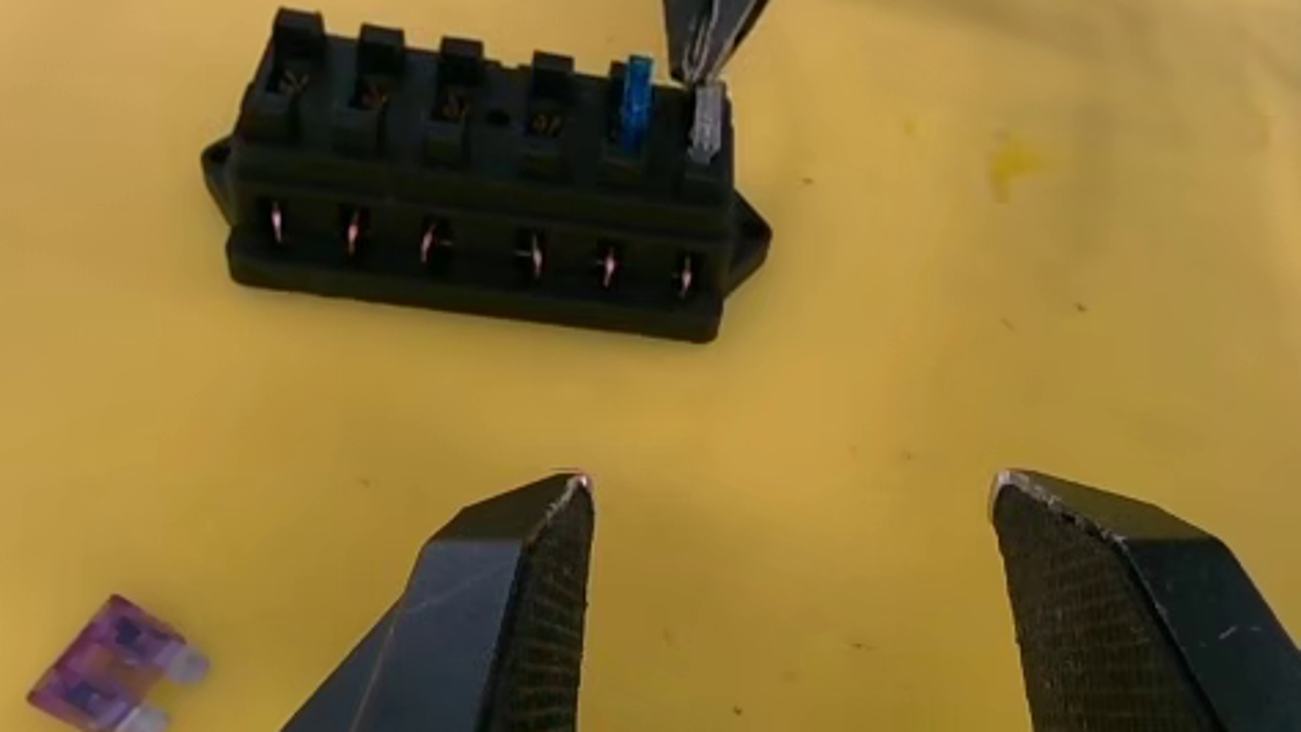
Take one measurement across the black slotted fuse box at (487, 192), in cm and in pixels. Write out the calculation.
True span: about 4.7 cm
Edges: (470, 311), (505, 68)
Span in the image = sqrt((505 - 470)^2 + (311 - 68)^2) = 246 px
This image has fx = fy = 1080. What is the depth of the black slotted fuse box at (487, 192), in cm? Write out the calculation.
Depth = focal length * true span / span in the image = 1080 * 4.7 / 246 = 20.6 cm
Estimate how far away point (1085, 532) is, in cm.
8.0
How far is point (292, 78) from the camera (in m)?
0.19
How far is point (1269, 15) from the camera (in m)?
0.32
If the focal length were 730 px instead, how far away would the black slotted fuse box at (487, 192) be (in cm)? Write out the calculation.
Depth = focal length * true span / span in the image = 730 * 4.7 / 246 = 13.9 cm
